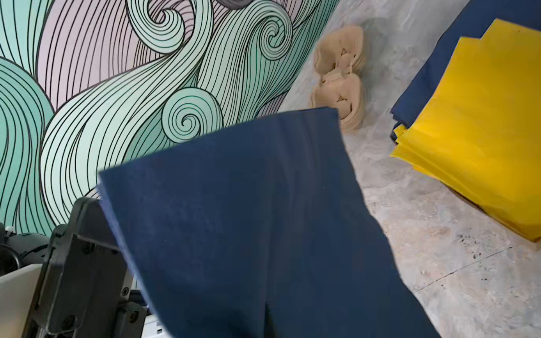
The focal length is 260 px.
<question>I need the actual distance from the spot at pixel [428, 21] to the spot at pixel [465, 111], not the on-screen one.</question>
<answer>9 inches</answer>
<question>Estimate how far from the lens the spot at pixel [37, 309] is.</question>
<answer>6 inches</answer>
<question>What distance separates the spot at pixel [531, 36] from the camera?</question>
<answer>14 inches</answer>
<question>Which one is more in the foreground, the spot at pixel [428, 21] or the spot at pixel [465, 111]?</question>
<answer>the spot at pixel [465, 111]</answer>
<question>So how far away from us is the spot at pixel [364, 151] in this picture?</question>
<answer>20 inches</answer>
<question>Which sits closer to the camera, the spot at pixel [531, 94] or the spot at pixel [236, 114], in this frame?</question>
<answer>the spot at pixel [531, 94]</answer>
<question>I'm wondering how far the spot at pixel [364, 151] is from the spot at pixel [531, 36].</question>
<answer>10 inches</answer>
